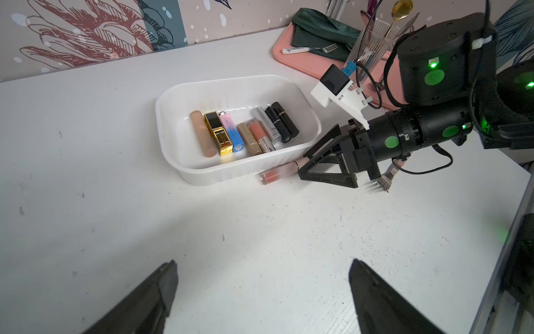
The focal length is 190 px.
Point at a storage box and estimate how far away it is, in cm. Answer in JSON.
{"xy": [231, 170], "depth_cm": 27.2}
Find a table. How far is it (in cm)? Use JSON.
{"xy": [259, 246], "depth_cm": 26.3}
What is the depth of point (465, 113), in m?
0.195
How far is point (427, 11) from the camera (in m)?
0.528
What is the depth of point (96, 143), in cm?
29.8
